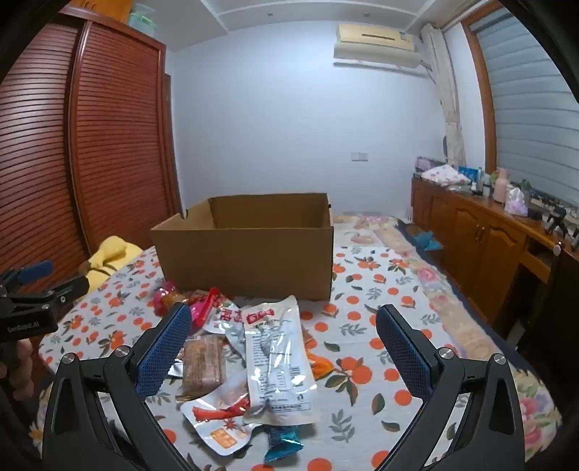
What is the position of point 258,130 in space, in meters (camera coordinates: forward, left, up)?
(2.006, 0.245, 1.084)

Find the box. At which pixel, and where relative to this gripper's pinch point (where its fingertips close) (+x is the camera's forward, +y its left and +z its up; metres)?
[250, 254], offset (0.193, 0.050, 0.016)

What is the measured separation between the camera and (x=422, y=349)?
0.063 m

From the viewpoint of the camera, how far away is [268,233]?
304 millimetres

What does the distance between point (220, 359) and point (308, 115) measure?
2.173 metres

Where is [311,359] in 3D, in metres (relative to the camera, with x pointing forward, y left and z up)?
(0.227, -0.032, -0.136)

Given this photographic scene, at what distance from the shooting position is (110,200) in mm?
807

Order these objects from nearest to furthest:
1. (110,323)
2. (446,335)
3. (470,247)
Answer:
(446,335), (110,323), (470,247)

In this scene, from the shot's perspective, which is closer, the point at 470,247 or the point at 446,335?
the point at 446,335

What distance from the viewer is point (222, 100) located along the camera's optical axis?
6.221 ft

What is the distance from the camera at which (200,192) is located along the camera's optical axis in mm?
2314

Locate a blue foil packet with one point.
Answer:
(282, 440)

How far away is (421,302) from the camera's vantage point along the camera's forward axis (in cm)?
29.9

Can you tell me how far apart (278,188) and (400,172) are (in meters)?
1.297

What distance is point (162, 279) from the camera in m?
0.419

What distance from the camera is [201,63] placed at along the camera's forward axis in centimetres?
172.8

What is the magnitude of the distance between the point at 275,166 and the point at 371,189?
3.297ft

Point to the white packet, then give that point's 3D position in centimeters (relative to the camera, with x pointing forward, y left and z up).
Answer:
[275, 359], at (20.2, 0.8, -12.0)

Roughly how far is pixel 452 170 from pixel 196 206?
1993mm

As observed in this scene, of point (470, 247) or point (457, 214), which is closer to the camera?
point (470, 247)
